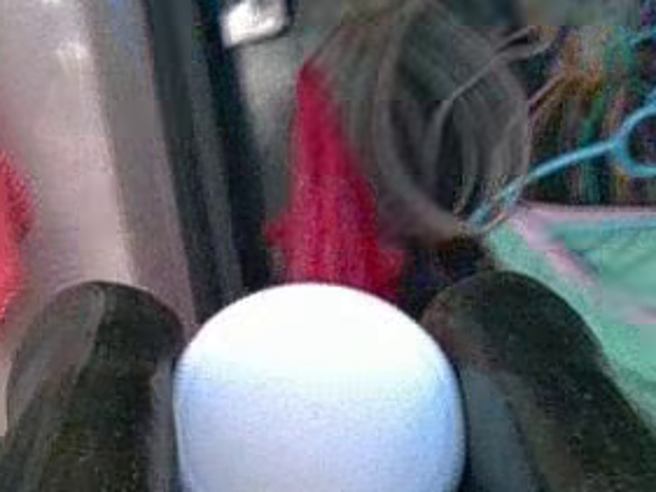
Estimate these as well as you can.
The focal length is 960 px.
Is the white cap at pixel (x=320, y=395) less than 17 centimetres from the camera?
yep
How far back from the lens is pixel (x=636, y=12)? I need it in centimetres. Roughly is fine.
The camera is 62 centimetres from pixel (x=636, y=12).
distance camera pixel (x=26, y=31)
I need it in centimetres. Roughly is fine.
Roughly 72 centimetres from the viewpoint.
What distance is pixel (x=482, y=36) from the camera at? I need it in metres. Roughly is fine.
It's 0.65 metres away.
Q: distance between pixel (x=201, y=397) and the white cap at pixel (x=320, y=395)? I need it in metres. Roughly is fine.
My estimate is 0.01 metres.
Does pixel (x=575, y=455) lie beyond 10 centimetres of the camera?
nope
